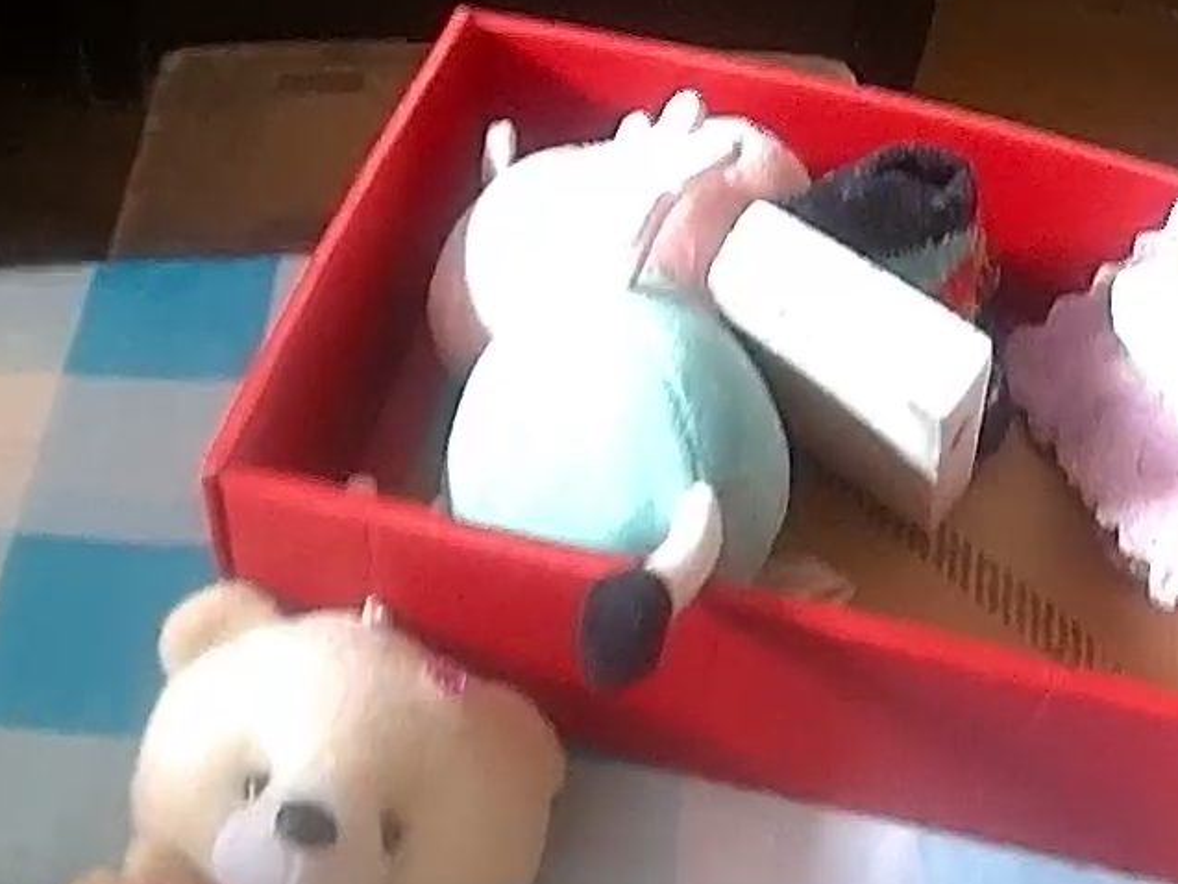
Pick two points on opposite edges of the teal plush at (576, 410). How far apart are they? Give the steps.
True size ≈ 6.8 cm
Edge pixels: (462, 388), (787, 451)
Size in the image = √((787 − 462)² + (451 − 388)²) = 331 px
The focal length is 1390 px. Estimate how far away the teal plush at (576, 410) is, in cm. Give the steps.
Depth = focal length × true size / size in the image = 1390 × 6.8 / 331 = 28.6 cm
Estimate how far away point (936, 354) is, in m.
0.259
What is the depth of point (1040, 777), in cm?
27.1
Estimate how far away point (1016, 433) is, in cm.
36.9
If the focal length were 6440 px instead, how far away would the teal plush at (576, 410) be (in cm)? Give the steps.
Depth = focal length × true size / size in the image = 6440 × 6.8 / 331 = 132.3 cm
